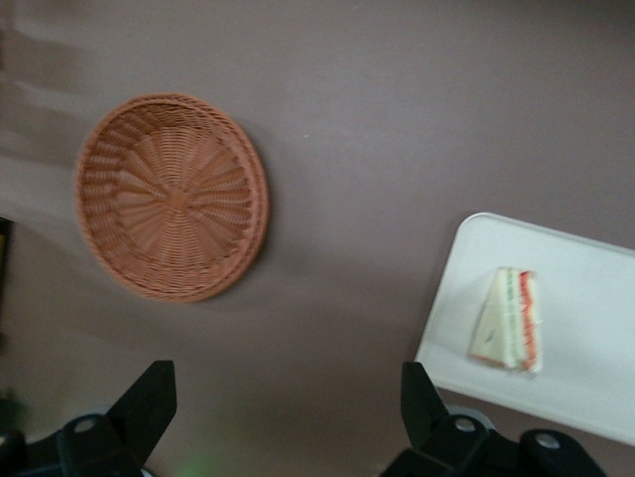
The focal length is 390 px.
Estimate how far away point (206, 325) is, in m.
0.617
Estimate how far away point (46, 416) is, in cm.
68.5
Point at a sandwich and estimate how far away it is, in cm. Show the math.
Pixel: (509, 334)
Edge pixels: (502, 368), (524, 272)
Apparent size = √((524 − 502)² + (368 − 272)²) = 98 px
Physical size ≈ 13.9 cm
Depth = focal length × physical size ÷ apparent size = 390 × 13.9 ÷ 98 = 55.3 cm
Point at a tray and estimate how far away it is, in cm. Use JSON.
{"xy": [595, 389], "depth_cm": 54.7}
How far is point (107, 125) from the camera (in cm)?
53.4
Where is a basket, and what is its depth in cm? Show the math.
Pixel: (171, 195)
Edge pixels: (172, 94), (172, 301)
Apparent size = 301 − 94 = 207 px
Physical size ≈ 28.7 cm
Depth = focal length × physical size ÷ apparent size = 390 × 28.7 ÷ 207 = 54.1 cm
